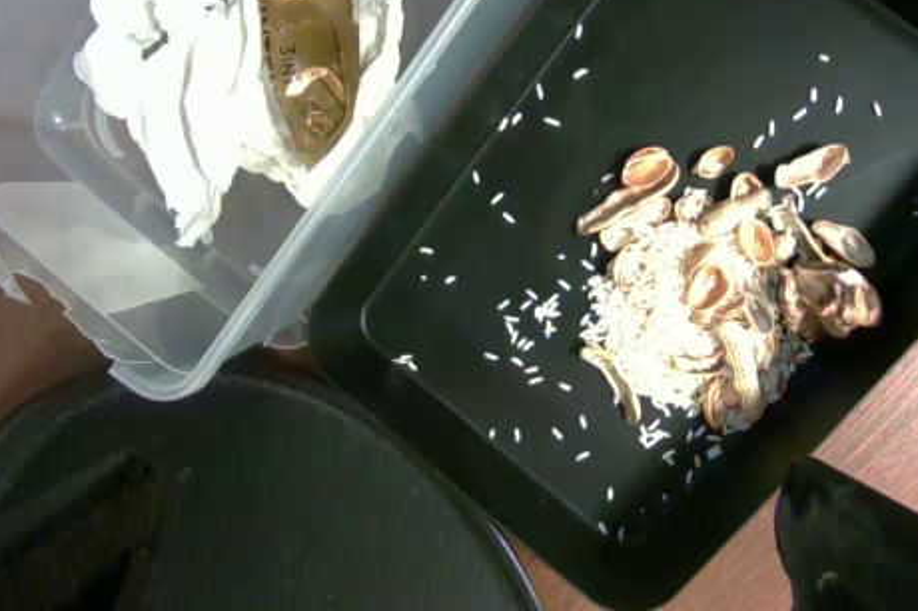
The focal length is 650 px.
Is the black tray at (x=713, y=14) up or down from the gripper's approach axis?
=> The gripper should go up.
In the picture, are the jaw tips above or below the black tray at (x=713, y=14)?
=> In the picture, the jaw tips are below the black tray at (x=713, y=14).
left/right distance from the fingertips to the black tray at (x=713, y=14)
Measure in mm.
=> It's 103 millimetres to the right.
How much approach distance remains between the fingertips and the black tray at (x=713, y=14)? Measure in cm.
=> Roughly 21.6 centimetres.
